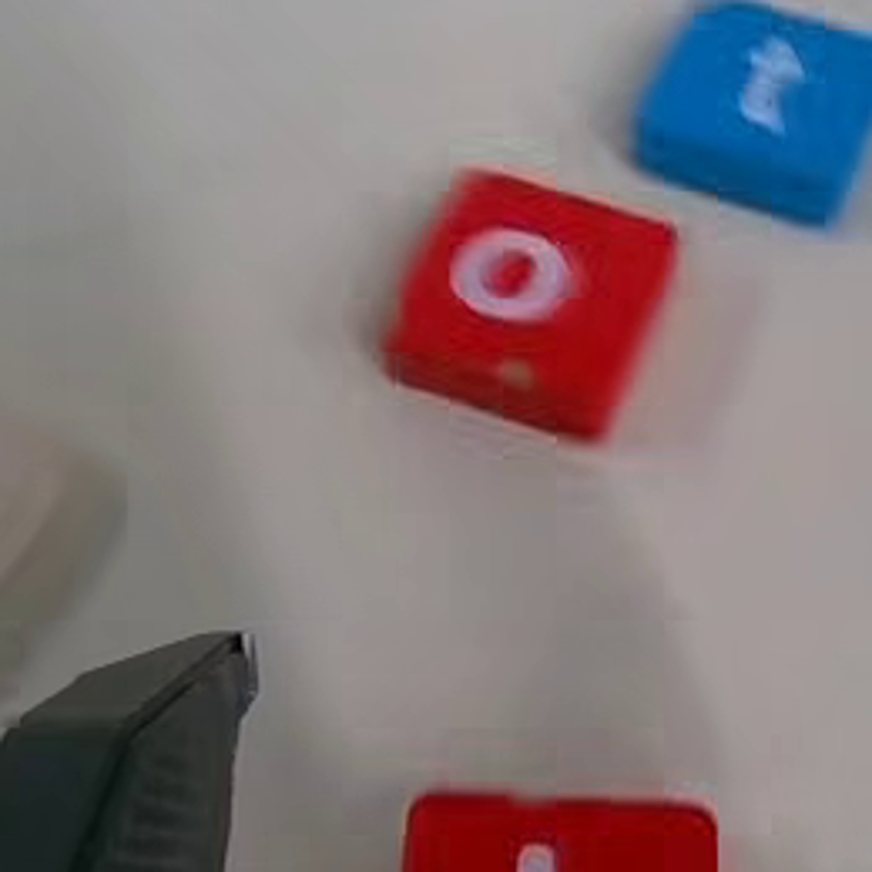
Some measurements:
what is distance of the blue block to the camera
[1] 80.4 centimetres [2] 38.3 centimetres [3] 8.7 centimetres [4] 18.2 centimetres
[4] 18.2 centimetres
What gripper opening do I need for the blue block?
[1] 1.9 centimetres [2] 3.0 centimetres
[2] 3.0 centimetres
